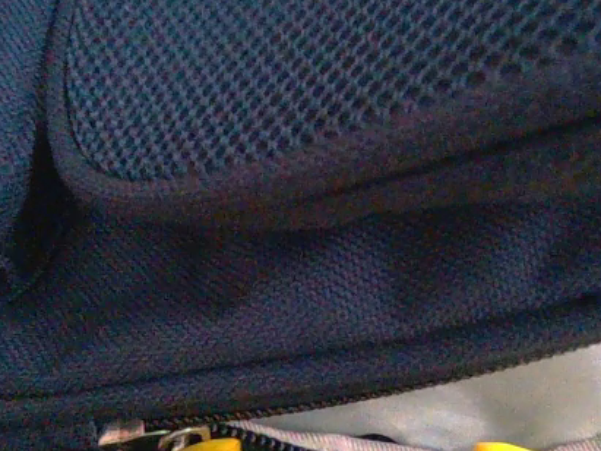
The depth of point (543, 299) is 0.09 metres.
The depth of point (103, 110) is 0.09 metres.
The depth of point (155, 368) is 0.10 metres.
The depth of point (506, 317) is 0.09 metres.
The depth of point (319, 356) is 0.10 metres.
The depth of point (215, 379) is 0.10 metres.
